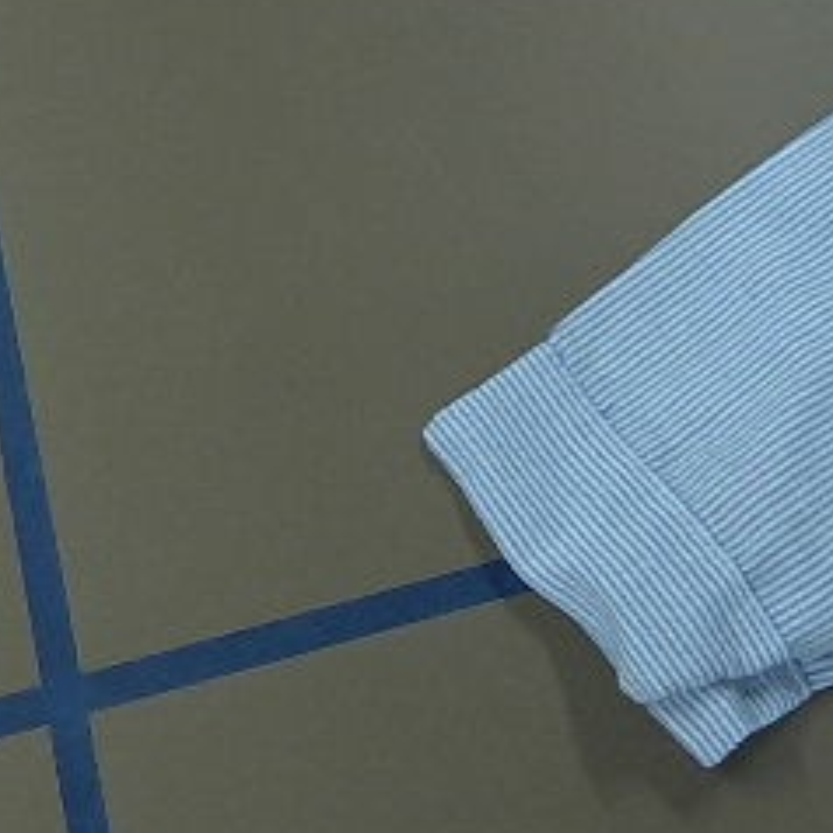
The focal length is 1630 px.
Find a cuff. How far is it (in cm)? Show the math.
Location: (600, 537)
Endpoints: (474, 388), (761, 723)
Size in pixels = sqrt((761 - 474)^2 + (723 - 388)^2) = 441 px
Real size ≈ 11.2 cm
Depth = focal length * real size / size in pixels = 1630 * 11.2 / 441 = 41.4 cm
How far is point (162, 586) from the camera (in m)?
0.422
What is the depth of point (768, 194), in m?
0.464
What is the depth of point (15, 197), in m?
0.463
